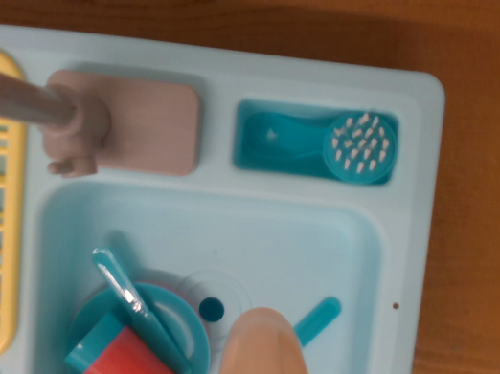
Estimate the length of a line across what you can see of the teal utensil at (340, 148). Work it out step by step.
True span ~ 9.2 cm
Edges: (247, 148), (396, 148)
Apparent span = 396 - 247 = 149 px
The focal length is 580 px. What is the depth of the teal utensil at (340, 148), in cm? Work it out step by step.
Distance = focal length * true span / apparent span = 580 * 9.2 / 149 = 35.8 cm
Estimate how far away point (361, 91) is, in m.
0.327
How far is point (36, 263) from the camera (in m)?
0.347
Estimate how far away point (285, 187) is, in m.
0.335
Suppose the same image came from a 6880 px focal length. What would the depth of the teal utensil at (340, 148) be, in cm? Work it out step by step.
Distance = focal length * true span / apparent span = 6880 * 9.2 / 149 = 424.8 cm
